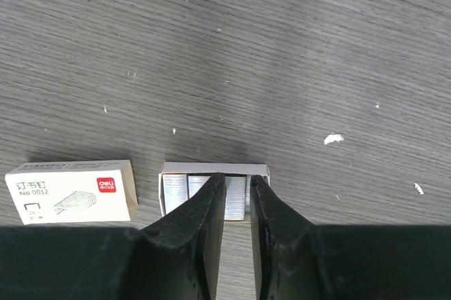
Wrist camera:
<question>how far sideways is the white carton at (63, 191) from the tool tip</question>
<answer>Left: 8 centimeters.</answer>
